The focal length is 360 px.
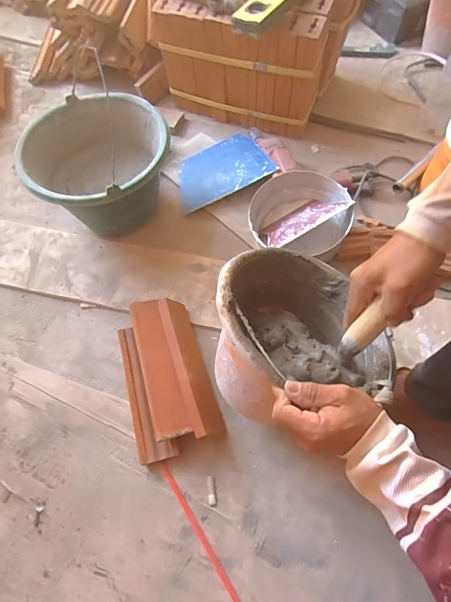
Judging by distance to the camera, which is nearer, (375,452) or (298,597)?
(375,452)

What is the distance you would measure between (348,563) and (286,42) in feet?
2.855

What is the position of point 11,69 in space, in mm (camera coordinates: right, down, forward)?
(-619, -669, 1040)

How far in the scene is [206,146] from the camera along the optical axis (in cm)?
85.3

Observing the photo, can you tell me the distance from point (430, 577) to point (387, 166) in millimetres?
745

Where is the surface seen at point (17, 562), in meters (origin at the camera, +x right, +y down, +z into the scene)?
(-0.301, 0.378, 0.519)

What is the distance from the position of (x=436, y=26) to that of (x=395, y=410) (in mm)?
934

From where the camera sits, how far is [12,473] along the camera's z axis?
0.578 metres

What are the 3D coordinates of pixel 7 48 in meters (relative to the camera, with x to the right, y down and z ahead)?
(-0.652, -0.755, 1.076)

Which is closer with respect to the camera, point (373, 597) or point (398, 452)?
point (398, 452)

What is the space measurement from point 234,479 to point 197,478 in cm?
5.7

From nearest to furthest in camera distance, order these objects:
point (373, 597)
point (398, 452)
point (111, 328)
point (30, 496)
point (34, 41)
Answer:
point (398, 452)
point (373, 597)
point (30, 496)
point (111, 328)
point (34, 41)

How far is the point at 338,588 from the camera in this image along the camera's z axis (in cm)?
49.2

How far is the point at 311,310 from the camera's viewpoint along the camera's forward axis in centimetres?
57.5

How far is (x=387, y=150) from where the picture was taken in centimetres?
83.8

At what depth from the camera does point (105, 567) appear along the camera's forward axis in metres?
0.516

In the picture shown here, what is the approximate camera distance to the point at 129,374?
2.041 ft

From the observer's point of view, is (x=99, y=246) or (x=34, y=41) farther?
(x=34, y=41)

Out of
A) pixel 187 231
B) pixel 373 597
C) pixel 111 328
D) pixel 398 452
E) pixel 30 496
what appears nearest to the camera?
pixel 398 452

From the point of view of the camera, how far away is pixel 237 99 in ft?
2.714

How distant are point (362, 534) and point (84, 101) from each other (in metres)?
0.880

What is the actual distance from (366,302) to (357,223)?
15.19 inches

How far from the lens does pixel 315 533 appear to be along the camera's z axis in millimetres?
520
